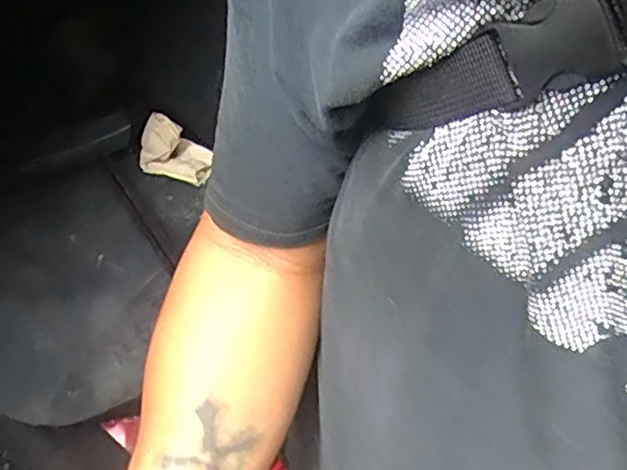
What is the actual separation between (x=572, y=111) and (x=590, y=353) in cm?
9.2

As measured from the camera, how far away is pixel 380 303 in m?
0.295

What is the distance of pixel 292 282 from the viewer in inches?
14.76

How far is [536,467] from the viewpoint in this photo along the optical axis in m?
0.262

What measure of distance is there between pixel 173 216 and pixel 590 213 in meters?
0.819

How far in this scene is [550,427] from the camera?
25.0 centimetres

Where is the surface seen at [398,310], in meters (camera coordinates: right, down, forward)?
(0.040, 0.036, 0.284)

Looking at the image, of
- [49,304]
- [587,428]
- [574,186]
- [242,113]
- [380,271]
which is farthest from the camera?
[49,304]

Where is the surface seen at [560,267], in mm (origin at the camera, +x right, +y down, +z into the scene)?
(87, 11, 212)

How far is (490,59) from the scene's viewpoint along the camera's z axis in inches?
8.09

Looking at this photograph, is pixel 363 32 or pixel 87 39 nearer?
pixel 363 32

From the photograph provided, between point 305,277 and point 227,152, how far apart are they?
93 millimetres

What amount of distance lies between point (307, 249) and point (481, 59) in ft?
0.613

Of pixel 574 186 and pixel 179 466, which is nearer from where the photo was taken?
pixel 574 186

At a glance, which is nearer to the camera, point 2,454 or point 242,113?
point 242,113

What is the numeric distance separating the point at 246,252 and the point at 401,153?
0.155m

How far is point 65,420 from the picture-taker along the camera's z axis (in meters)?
0.766

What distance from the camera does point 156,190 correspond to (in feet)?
3.253

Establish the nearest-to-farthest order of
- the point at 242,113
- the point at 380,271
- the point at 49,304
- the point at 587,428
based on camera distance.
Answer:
the point at 587,428 → the point at 380,271 → the point at 242,113 → the point at 49,304

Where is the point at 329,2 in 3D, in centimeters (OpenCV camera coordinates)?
(0.6, -9.1, 23.7)

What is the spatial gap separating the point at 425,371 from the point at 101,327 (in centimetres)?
61.0

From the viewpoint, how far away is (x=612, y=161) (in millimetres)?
195

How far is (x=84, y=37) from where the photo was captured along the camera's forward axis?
915mm
